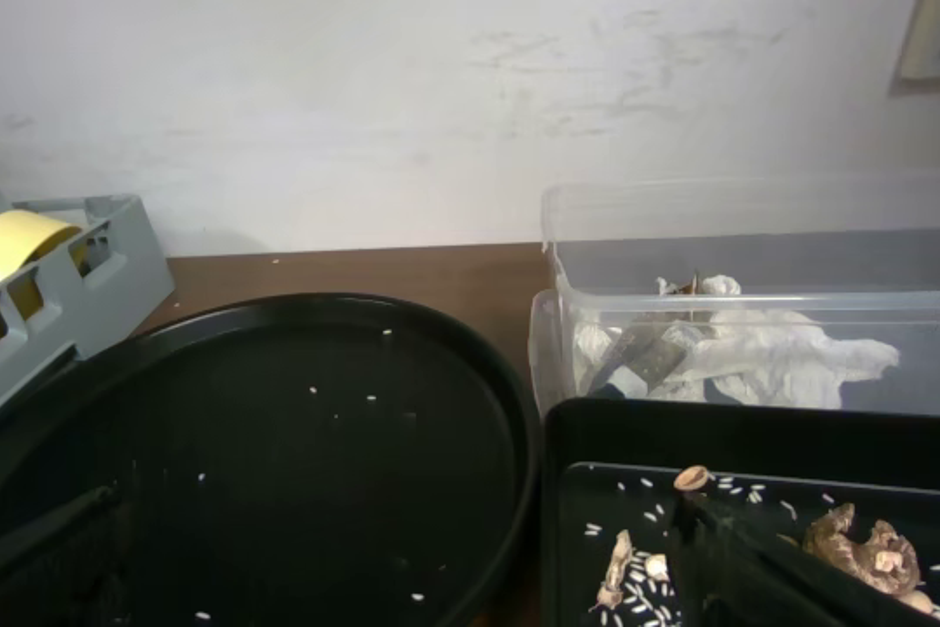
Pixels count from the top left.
1. Give me the side offset to the black tray at <862, 458>, measured from the fingertips. I need it in cm. Reply in plain English.
Best guess: 23.7 cm right.
2. Tool tip moves 30 cm along its heading. Still short of the black tray at <862, 458> afterwards? Return a boolean.
False
